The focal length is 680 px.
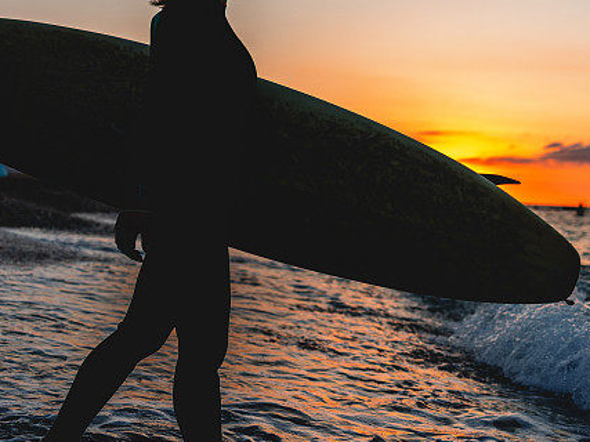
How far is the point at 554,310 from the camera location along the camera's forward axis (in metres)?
7.68

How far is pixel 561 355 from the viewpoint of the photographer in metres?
5.95

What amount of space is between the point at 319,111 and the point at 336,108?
10 cm

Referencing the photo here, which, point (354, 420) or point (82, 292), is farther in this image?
point (82, 292)

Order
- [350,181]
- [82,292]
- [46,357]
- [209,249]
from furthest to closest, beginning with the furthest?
[82,292]
[46,357]
[350,181]
[209,249]

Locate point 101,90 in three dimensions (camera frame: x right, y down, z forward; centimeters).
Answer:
(-90, -62, 334)

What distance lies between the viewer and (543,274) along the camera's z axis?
344cm

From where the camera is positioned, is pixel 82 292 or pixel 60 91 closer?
pixel 60 91

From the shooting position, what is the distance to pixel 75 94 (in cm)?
335

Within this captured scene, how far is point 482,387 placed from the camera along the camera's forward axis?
512cm

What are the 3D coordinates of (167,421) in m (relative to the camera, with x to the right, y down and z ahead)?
(-0.61, 0.99, 3.47)

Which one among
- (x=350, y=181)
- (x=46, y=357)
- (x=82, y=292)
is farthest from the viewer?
(x=82, y=292)

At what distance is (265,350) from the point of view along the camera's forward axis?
220 inches

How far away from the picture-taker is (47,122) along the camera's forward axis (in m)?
3.36

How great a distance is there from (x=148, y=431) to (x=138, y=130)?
1531 millimetres

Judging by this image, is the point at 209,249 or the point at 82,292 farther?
the point at 82,292

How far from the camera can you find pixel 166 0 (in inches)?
103

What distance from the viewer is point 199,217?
2.40 meters

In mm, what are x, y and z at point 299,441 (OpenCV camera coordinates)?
(27, 1063, 3310)

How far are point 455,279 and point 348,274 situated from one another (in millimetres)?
563

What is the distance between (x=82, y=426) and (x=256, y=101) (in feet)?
4.47

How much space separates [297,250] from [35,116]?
139 centimetres

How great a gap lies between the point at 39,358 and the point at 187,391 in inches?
94.8
